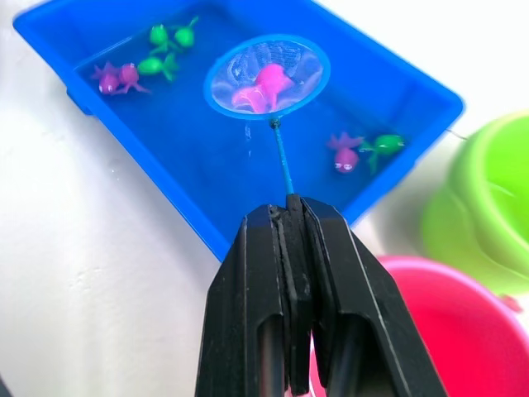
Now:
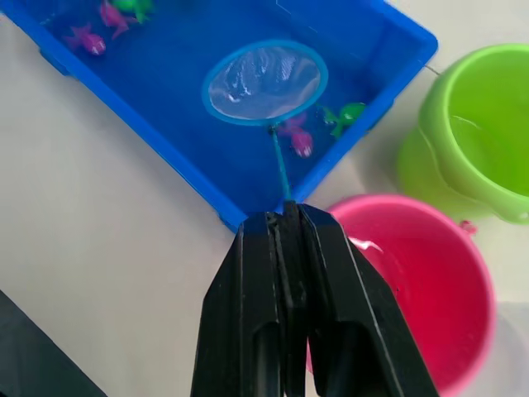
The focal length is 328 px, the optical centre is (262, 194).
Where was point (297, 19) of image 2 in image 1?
hidden
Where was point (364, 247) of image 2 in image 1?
hidden
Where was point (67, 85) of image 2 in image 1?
[87, 126]
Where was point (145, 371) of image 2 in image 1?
out of view
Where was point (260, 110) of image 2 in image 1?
moved
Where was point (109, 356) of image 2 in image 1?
out of view
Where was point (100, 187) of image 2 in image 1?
[101, 228]
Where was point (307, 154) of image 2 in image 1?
hidden
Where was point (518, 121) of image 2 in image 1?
out of view
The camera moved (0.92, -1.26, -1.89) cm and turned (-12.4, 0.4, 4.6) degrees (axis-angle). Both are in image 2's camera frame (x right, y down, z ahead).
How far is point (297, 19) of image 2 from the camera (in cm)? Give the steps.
Match in image 1: hidden, so can't triangulate
Depth ≈ 29.9 cm
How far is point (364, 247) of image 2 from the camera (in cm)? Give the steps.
Match in image 1: hidden, so can't triangulate
Depth ≈ 24.0 cm
